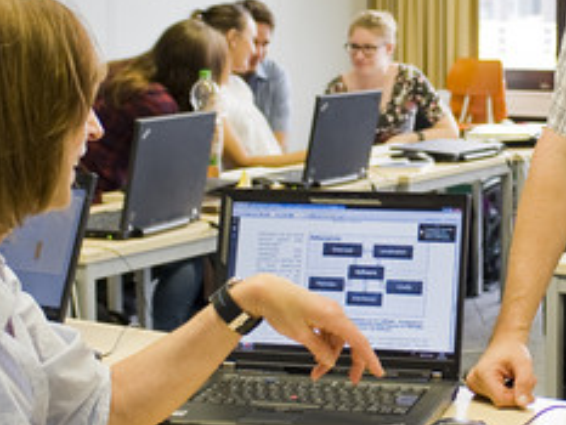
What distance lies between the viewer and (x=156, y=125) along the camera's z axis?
3773 millimetres

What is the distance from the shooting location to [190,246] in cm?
402

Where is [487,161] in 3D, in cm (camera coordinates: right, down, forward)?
(84, -21, 598)

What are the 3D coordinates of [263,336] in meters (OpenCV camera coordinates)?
(-0.03, 0.18, 2.20)

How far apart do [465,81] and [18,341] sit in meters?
6.64

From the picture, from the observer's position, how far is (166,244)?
3910 millimetres

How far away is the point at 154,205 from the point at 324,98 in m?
0.98

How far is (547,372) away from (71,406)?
1.81m

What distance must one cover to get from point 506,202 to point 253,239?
415 cm

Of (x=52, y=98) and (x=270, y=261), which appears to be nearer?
(x=52, y=98)

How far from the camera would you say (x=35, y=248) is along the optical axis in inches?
115

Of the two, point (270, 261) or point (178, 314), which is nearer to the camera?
point (270, 261)

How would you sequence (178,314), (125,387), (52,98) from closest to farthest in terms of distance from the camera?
1. (52,98)
2. (125,387)
3. (178,314)

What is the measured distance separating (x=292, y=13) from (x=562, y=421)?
21.6 feet

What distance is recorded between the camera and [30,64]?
1.54 metres

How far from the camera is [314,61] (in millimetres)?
8672

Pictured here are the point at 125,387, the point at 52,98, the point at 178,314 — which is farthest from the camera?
the point at 178,314

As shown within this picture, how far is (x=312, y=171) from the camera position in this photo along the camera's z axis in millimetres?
4873

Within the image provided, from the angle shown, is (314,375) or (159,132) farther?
(159,132)

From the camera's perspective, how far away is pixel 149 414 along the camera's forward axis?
191 cm

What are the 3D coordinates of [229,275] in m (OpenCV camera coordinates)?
(-0.08, 0.10, 2.24)

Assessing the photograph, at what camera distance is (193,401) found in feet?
6.73

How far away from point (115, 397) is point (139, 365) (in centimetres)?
5
